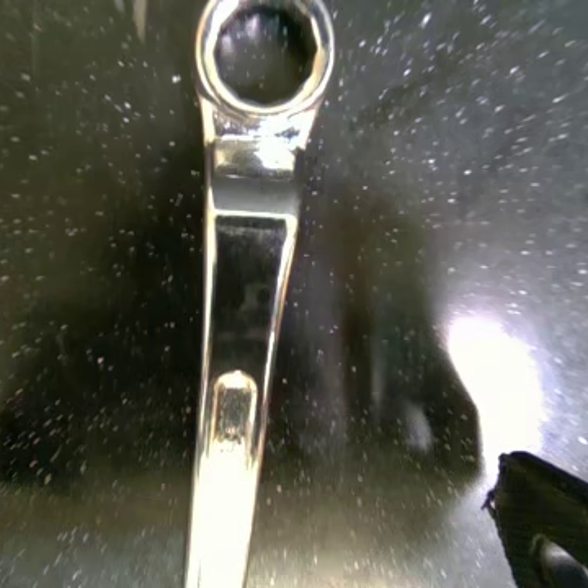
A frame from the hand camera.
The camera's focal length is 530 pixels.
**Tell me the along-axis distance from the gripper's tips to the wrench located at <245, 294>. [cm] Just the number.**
1.9

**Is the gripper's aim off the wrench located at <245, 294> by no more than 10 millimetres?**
No.

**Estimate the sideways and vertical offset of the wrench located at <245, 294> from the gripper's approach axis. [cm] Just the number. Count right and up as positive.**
[0.2, 3.1]

